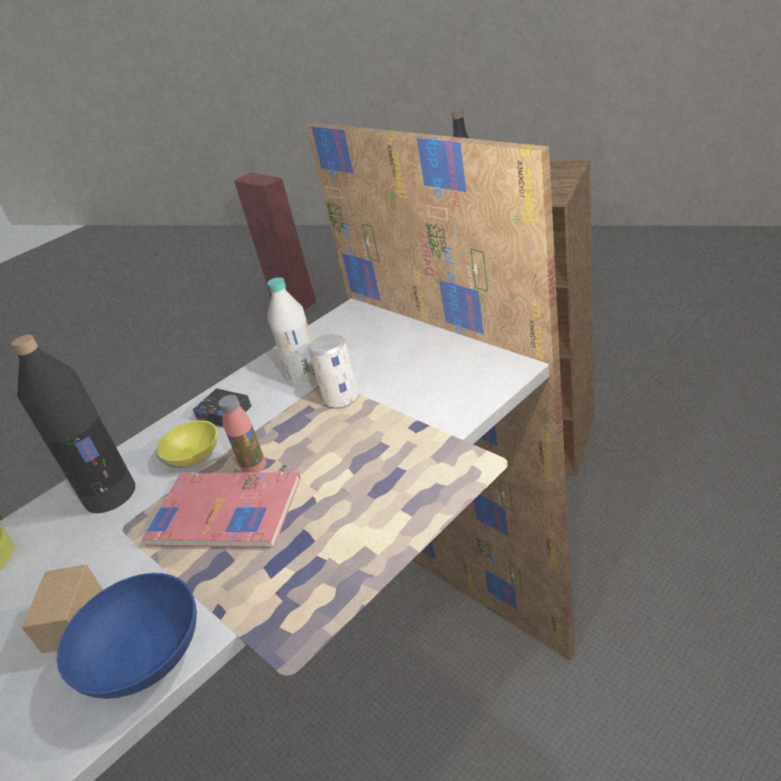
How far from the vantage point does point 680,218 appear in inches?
139.93

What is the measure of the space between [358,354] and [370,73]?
281.2 cm

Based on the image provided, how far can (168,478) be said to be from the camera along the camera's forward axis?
1.206 metres

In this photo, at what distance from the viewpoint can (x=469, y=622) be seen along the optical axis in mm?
1940

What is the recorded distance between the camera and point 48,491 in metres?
1.236

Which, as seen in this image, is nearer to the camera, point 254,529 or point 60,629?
point 60,629

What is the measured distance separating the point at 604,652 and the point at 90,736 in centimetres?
133.7

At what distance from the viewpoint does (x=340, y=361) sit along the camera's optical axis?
4.018ft

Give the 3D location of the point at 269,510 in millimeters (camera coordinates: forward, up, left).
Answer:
(1074, -182, 183)

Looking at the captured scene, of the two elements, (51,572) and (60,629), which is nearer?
(60,629)

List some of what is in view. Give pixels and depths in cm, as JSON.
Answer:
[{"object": "bottle", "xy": [241, 435], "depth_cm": 112.7}]

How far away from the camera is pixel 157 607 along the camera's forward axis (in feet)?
3.160

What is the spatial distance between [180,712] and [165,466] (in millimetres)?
979

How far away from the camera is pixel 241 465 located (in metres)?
1.165

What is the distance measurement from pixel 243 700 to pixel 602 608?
3.235 feet

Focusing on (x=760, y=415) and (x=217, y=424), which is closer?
(x=217, y=424)

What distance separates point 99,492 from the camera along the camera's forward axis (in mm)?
1140

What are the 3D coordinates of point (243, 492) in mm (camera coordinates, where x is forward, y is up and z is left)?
(1119, -161, 232)
